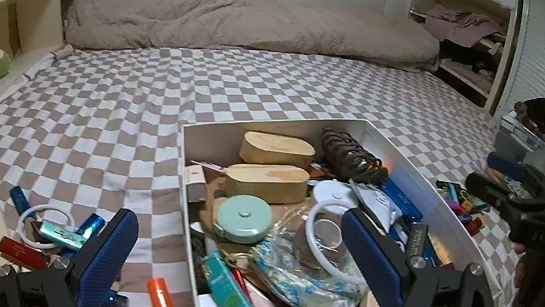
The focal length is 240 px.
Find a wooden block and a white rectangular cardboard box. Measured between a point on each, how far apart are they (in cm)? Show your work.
Wooden block: at (260, 147), depth ≈ 26.1 cm
White rectangular cardboard box: at (216, 143), depth ≈ 28.7 cm
Gap across the image ≈ 4.9 cm
Depth gap = 28.7 - 26.1 = 2.6 cm
Total distance = √(gap across the image² + depth gap²) = √(4.9² + 2.6²) = 5.5 cm
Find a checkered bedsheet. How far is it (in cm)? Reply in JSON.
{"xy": [89, 136], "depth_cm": 39.9}
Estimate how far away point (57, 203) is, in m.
0.27
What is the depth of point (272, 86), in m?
0.65
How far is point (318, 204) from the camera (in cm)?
19.0
